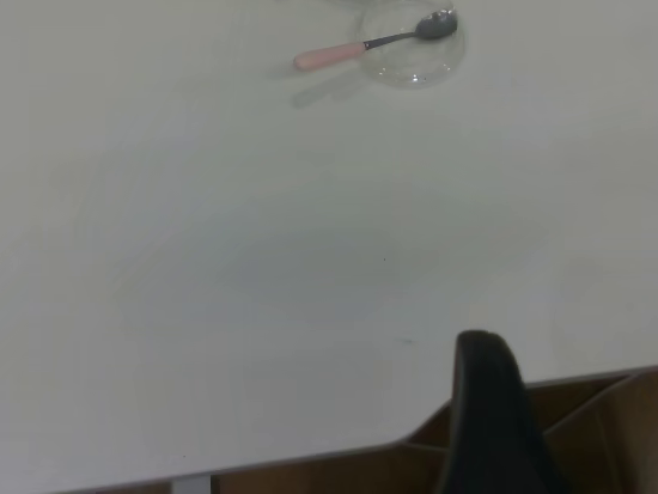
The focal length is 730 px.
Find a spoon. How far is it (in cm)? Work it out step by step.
Pixel: (439, 24)
Opposite edges: (297, 68), (456, 19)
Apparent span = √((456 − 297)² + (68 − 19)²) = 166 px
Physical span ≈ 13.0 cm
Depth = focal length × physical span ÷ apparent span = 730 × 13.0 ÷ 166 = 57.2 cm
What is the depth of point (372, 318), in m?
0.477
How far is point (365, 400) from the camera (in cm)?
45.6
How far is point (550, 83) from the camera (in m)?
0.551
